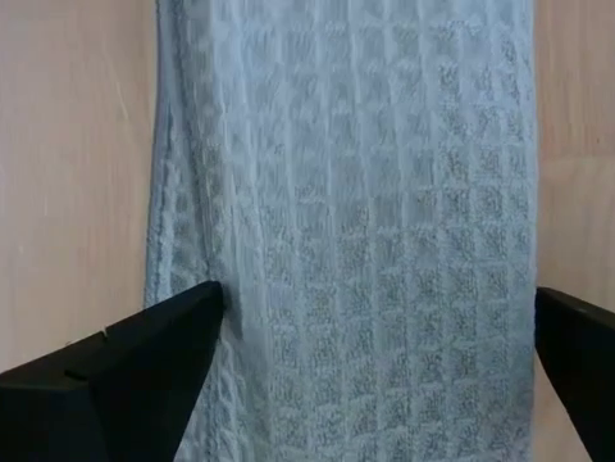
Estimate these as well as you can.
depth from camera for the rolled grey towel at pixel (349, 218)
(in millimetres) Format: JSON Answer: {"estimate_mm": 92}
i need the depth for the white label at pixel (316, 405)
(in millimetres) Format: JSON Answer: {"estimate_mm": null}
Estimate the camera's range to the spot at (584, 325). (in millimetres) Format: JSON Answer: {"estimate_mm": 79}
